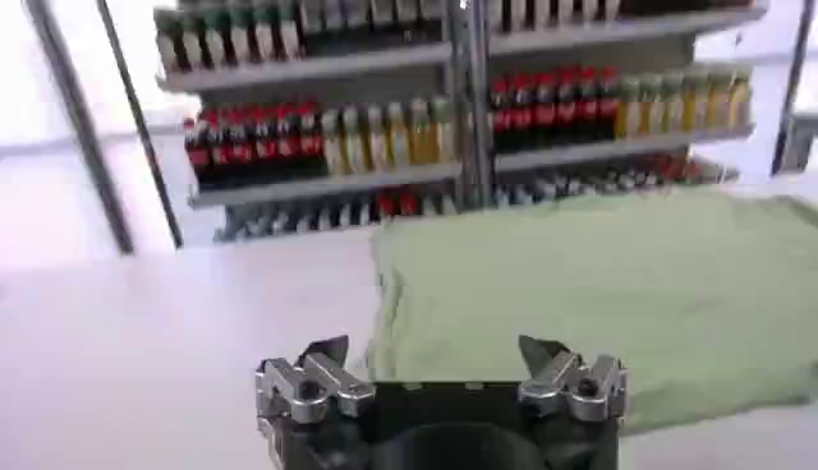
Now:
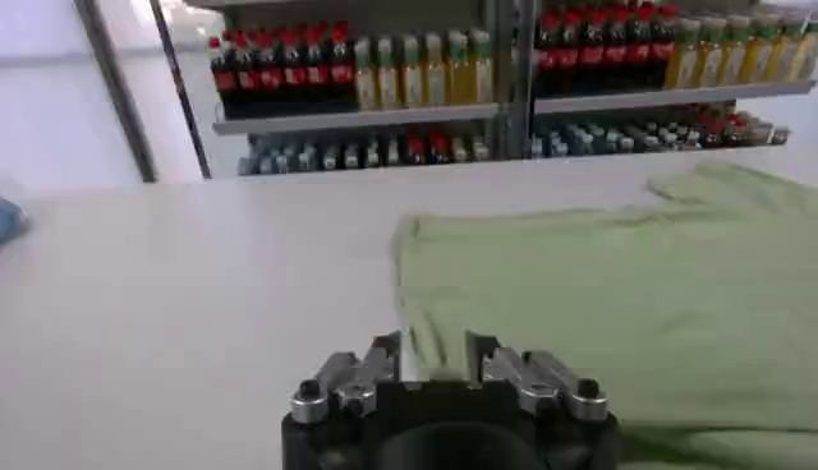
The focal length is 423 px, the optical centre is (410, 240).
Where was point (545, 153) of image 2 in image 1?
[511, 204]
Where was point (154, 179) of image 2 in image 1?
[129, 252]
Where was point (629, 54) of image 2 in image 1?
[578, 111]
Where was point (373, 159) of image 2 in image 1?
[346, 221]
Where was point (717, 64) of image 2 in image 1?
[661, 116]
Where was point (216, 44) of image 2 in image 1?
[190, 124]
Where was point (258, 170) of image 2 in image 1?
[233, 238]
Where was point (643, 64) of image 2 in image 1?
[593, 119]
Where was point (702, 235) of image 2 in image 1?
[634, 273]
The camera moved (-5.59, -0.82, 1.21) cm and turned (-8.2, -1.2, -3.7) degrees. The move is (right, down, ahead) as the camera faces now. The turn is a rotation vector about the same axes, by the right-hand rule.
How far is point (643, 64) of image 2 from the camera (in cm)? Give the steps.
Same point in image 1: (593, 119)
Lens distortion: small
Without the rotation = (593, 119) rotated by (8.2, 1.2, 3.7) degrees = (623, 62)
Shift in x = 623 - 643 = -20 px
Pixels from centre = 623 - 410 = 213 px
Depth = (focal length × move right - pixels from centre × move ahead) / shift = (423 × (-5.59) - 213 × 1.21) / (-20) = (-2364.57 - 257.73) / (-20) = -2622.3 / (-20) = 131.1 cm
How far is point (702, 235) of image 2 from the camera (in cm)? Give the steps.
Same point in image 1: (634, 273)
Lens distortion: small
Without the rotation = (634, 273) rotated by (8.2, 1.2, 3.7) degrees = (644, 227)
Shift in x = 644 - 702 = -58 px
Pixels from centre = 644 - 410 = 234 px
Depth = (focal length × move right - pixels from centre × move ahead) / shift = (423 × (-5.59) - 234 × 1.21) / (-58) = (-2364.57 - 283.14) / (-58) = -2647.71 / (-58) = 45.7 cm
